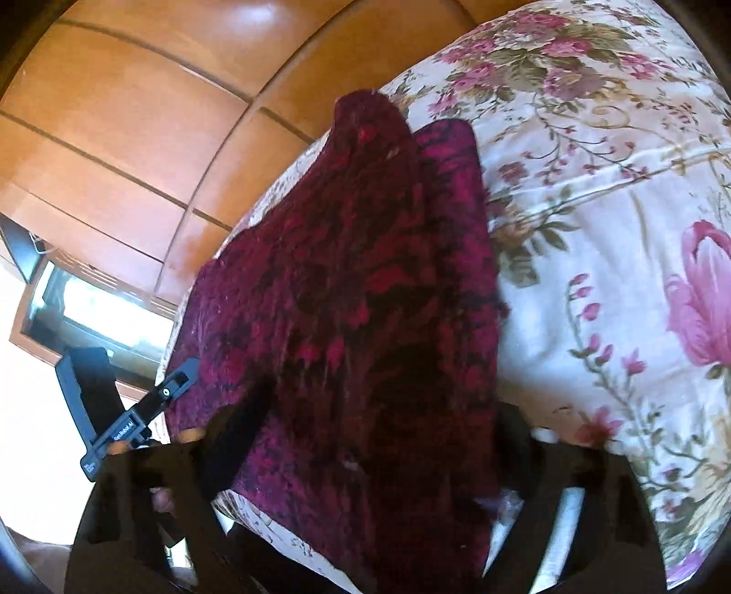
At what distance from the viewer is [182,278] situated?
0.983m

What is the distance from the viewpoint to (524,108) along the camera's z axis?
0.450 feet

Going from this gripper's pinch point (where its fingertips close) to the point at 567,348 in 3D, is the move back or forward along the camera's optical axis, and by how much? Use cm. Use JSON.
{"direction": "back", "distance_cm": 4.6}

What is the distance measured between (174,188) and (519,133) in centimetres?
79.3

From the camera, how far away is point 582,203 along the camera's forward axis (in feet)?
0.308

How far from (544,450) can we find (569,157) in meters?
0.139

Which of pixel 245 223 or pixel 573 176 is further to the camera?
pixel 245 223

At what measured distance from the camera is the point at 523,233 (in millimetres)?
112

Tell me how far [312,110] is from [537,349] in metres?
0.545

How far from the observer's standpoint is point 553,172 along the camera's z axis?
0.357 ft

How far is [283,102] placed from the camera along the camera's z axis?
41.6 cm

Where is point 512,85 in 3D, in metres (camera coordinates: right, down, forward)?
(0.120, -0.179, 0.152)

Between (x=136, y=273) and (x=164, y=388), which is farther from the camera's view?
(x=136, y=273)

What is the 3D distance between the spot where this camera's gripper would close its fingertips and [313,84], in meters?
0.512

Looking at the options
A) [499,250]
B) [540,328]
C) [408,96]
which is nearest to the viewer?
[540,328]

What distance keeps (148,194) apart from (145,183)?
46 mm

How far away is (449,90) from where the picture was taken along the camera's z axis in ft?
0.663

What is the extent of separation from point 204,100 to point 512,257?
61.0 centimetres

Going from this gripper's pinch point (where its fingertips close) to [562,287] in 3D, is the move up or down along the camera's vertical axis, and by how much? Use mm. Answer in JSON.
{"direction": "up", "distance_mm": 44}

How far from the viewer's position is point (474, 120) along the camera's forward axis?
0.167m

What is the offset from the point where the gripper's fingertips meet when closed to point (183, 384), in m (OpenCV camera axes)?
(-0.149, 0.028, 0.062)

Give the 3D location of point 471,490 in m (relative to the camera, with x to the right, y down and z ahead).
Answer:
(0.036, 0.061, 0.074)

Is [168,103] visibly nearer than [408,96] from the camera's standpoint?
No

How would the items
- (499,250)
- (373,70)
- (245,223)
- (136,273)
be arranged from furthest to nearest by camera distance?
(136,273) > (245,223) > (373,70) > (499,250)

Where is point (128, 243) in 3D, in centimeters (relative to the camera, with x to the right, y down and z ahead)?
(-89.8, -23.7, 77.4)

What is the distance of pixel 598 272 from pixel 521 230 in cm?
4.3
